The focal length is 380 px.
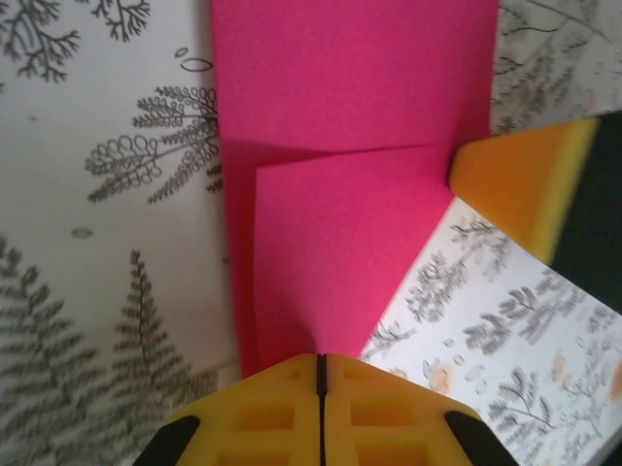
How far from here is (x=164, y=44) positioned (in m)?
0.072

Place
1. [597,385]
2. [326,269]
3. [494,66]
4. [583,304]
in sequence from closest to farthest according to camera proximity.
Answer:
[326,269] → [494,66] → [583,304] → [597,385]

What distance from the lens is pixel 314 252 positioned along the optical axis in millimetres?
98

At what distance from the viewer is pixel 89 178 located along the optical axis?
0.070m

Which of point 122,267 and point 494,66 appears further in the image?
point 494,66

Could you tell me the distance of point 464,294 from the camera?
5.51 inches

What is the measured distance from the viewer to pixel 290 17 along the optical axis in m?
0.083

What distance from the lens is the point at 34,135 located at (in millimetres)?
64

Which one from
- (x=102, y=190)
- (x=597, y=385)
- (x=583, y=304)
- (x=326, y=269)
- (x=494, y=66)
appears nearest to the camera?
(x=102, y=190)

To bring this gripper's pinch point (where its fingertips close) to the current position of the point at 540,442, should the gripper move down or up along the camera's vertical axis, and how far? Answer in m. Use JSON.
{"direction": "down", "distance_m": 0.082}

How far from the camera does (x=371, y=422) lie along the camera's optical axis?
71mm

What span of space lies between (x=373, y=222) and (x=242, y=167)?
0.042 metres

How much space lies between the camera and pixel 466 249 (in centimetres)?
13.5

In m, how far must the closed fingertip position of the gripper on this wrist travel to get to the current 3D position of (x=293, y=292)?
0.021

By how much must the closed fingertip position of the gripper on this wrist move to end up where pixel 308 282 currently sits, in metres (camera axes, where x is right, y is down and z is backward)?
(-0.003, -0.021, -0.005)

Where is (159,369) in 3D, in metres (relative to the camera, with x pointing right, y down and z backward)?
(-0.035, 0.031, -0.085)

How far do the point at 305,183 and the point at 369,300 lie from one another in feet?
0.139

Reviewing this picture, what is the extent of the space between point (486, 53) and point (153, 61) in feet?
0.327

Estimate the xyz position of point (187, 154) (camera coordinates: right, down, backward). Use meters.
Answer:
(-0.026, -0.016, -0.078)

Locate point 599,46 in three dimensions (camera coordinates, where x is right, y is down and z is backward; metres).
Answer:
(0.116, -0.077, -0.153)

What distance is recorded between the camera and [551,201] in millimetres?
89

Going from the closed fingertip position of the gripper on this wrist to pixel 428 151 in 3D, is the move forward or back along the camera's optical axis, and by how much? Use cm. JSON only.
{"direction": "forward", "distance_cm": 1.9}

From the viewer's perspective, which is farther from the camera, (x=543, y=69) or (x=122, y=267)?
(x=543, y=69)

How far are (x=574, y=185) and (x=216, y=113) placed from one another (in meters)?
0.082

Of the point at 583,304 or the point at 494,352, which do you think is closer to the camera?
the point at 494,352

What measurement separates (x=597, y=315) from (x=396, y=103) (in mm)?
194

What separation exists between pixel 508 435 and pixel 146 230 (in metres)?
0.197
